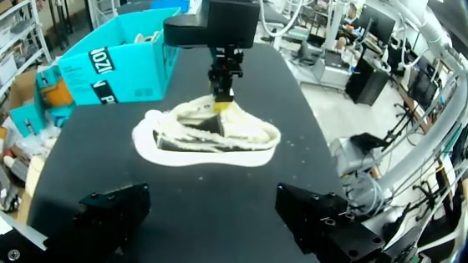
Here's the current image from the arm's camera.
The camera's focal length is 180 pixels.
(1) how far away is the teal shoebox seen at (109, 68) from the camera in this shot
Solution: 33.8 cm.
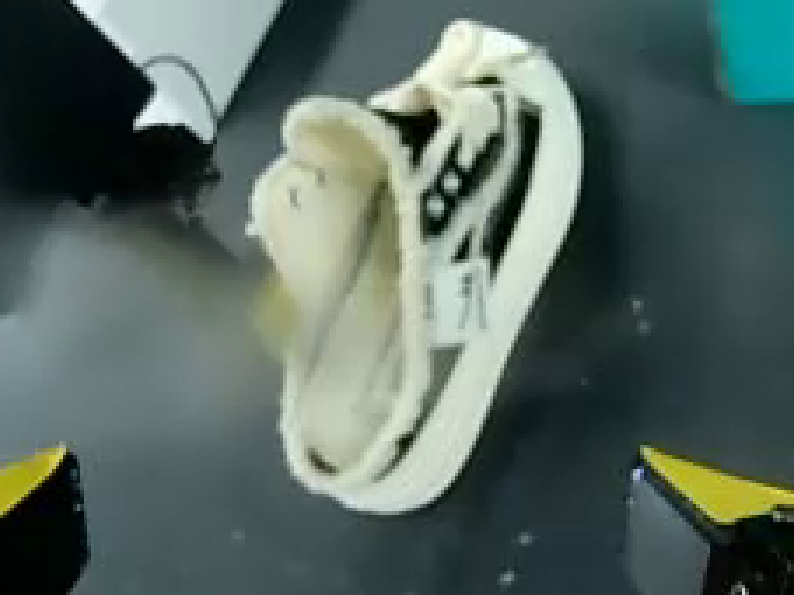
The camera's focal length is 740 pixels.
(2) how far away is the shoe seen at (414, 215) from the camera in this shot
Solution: 29.0 cm.
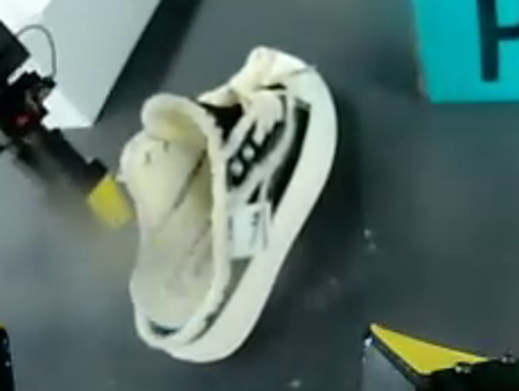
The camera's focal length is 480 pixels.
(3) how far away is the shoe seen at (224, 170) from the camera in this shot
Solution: 28.9 cm.
